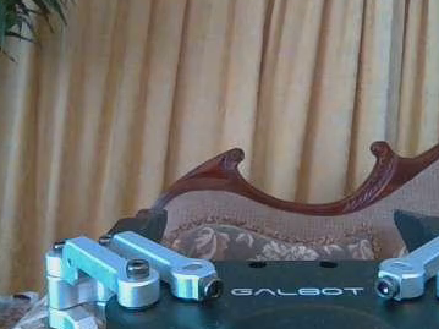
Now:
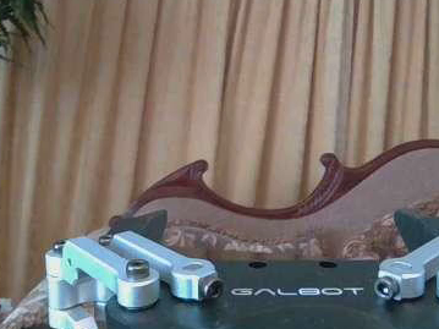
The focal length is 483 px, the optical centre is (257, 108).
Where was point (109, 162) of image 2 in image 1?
[138, 149]
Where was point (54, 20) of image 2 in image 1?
out of view
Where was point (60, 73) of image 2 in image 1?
[86, 55]
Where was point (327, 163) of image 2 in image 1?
[378, 152]
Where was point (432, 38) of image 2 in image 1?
out of view
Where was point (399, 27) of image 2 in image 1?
out of view
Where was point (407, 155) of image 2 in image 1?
out of view
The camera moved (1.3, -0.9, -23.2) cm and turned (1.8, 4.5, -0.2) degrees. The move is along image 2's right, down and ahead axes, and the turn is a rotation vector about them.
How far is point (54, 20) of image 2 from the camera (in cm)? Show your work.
Same point in image 1: out of view, so can't triangulate
Depth ≈ 246.3 cm
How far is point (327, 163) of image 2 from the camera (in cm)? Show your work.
Same point in image 1: (378, 152)
Lens distortion: small
With the camera's turn undone = (378, 152) rotated by (-1.8, -4.5, 0.2) degrees = (339, 167)
Shift in x = 339 − 327 = 12 px
Pixels from centre = 339 − 257 = 82 px
Depth = (focal length × move right − pixels from centre × move ahead) / shift = (483 × 1.3 − 82 × (-23.2)) / 12 = (627.9 − (-1902.4)) / 12 = 2530.3 / 12 = 210.9 cm
